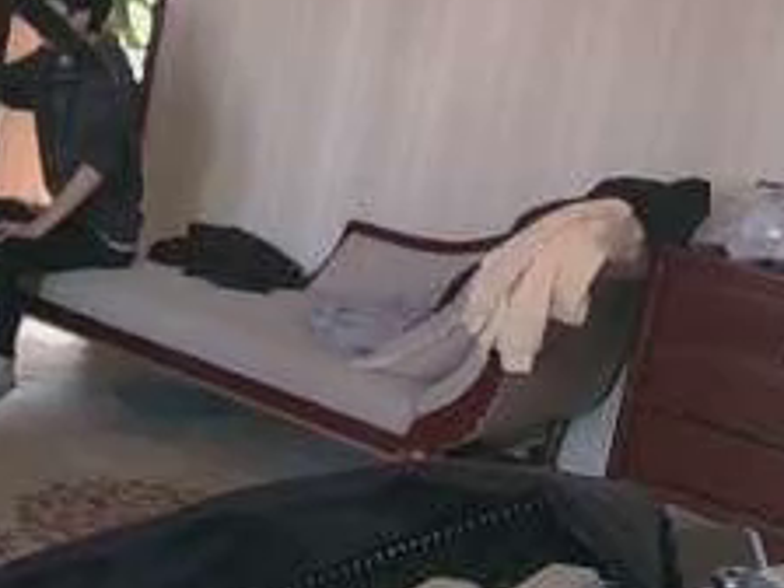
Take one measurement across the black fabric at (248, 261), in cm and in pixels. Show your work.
Physical span: about 46.9 cm
Opposite edges: (166, 241), (305, 276)
Span in pixels = sqrt((305 - 166)^2 + (276 - 241)^2) = 143 px
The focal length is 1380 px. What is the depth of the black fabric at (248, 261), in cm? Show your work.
Distance from the camera = focal length * physical span / span in pixels = 1380 * 46.9 / 143 = 452.6 cm
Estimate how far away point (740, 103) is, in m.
3.867
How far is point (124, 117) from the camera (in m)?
3.979
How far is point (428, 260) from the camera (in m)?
4.178
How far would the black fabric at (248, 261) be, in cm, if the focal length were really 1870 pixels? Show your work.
Distance from the camera = focal length * physical span / span in pixels = 1870 * 46.9 / 143 = 613.3 cm
